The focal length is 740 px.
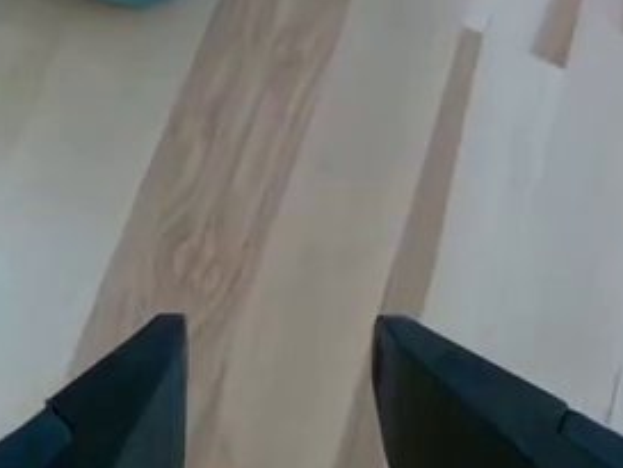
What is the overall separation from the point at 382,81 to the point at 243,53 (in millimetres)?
53

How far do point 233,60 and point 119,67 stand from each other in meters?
0.04

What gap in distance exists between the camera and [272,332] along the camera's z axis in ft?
0.81

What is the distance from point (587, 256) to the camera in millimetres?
287

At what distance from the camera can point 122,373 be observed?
0.08 metres

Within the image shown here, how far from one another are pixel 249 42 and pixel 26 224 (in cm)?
10.3

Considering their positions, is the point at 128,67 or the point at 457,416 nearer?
the point at 457,416

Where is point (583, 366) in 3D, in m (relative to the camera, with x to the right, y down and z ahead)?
(0.095, 0.047, 0.277)

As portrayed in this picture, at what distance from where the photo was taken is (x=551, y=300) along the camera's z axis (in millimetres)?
279

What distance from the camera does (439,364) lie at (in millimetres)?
91

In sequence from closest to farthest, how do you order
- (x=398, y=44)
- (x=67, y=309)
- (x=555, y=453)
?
(x=555, y=453) → (x=67, y=309) → (x=398, y=44)

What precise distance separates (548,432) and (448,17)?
0.24 m

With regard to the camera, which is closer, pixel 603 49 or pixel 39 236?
pixel 39 236

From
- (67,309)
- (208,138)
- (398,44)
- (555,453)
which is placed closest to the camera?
(555,453)

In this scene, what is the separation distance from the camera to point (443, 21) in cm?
29.1

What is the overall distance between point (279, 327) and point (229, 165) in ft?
0.19

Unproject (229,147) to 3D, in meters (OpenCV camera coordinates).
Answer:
(-0.029, -0.030, 0.255)

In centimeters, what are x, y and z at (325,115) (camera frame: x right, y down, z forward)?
(0.4, -4.3, 26.8)

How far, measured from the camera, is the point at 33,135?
236 mm

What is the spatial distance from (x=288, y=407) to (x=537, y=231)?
0.373 feet

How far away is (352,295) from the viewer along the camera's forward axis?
0.844 ft

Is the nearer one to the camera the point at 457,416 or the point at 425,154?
the point at 457,416

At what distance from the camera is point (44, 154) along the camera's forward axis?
23.6cm
